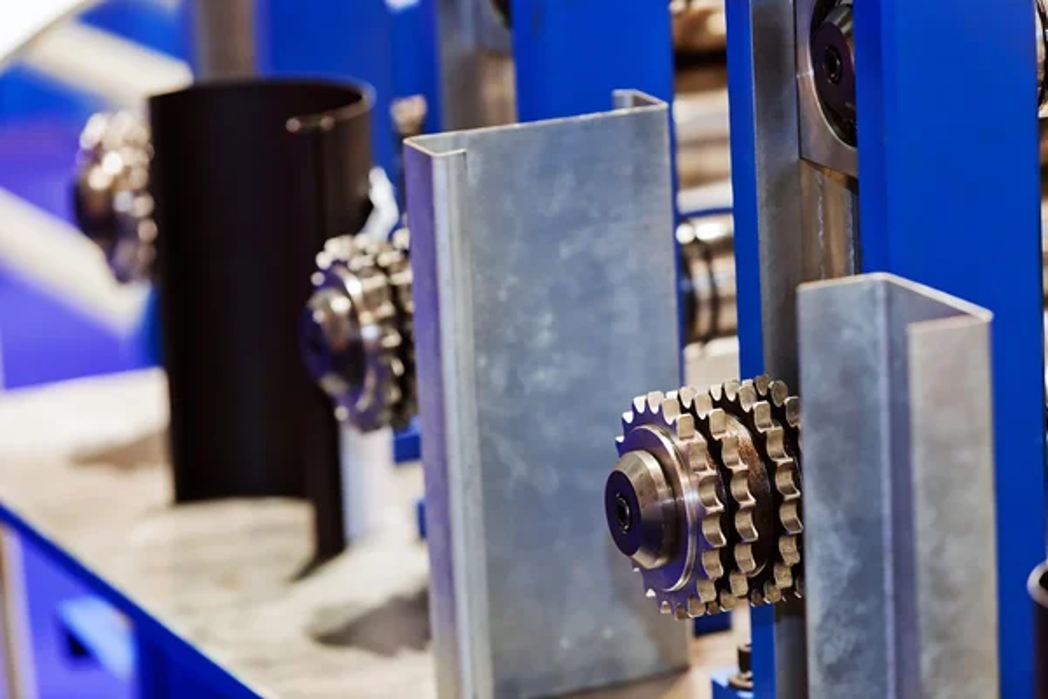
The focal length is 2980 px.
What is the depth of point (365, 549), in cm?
227.0
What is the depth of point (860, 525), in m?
1.614
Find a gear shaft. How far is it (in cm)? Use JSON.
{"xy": [711, 497], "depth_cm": 169.3}
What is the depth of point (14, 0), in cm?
218.4
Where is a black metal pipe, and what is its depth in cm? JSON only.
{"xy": [252, 280], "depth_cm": 236.7}
